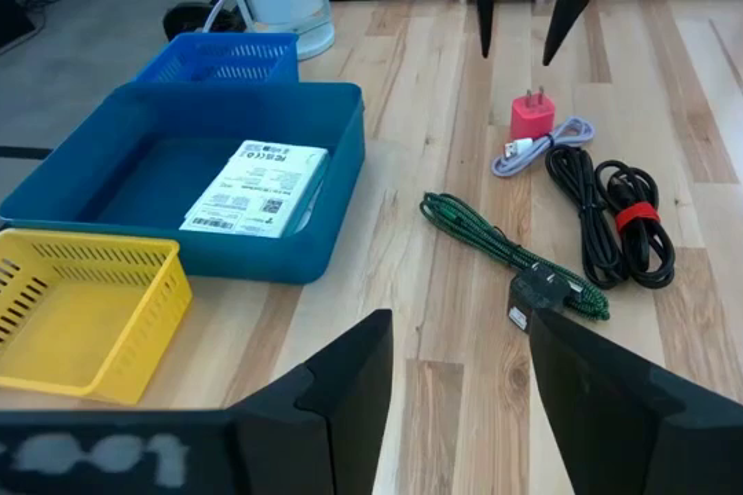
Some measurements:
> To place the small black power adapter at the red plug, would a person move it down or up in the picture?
Up
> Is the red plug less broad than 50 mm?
Yes
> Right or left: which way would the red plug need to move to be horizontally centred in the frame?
Left
